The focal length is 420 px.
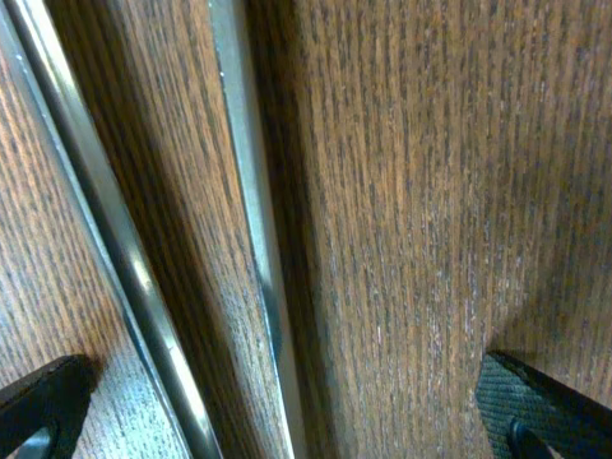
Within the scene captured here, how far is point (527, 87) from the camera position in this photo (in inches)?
2.90

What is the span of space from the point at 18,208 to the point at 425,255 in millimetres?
81

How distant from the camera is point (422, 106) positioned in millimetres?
74

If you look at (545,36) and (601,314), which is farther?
(601,314)

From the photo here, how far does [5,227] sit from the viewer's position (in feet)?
0.260

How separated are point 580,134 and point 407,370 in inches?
2.35

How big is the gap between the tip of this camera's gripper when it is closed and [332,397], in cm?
1.4

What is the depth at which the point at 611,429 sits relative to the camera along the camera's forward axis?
6.3cm

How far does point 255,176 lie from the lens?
77mm

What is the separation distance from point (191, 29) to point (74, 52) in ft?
0.067

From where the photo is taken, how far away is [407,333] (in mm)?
93

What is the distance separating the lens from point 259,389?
0.098m

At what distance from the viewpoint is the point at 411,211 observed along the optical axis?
81mm

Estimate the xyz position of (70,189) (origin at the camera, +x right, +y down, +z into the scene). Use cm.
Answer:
(-4.5, -0.8, 7.6)

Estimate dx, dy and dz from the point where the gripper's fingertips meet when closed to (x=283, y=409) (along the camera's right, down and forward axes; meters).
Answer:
(0.000, 0.010, 0.005)

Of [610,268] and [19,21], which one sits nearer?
[19,21]

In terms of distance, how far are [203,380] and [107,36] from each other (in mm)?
74

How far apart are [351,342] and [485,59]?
0.203ft

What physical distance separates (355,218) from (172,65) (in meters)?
0.043

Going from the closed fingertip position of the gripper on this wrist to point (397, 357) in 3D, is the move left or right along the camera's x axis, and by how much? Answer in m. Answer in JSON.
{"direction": "right", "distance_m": 0.026}

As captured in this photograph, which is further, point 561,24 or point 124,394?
point 124,394

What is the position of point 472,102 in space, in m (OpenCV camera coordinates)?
(0.029, -0.022, 0.074)

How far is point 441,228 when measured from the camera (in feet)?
0.272

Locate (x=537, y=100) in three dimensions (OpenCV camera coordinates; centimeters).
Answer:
(4.0, -2.3, 7.4)
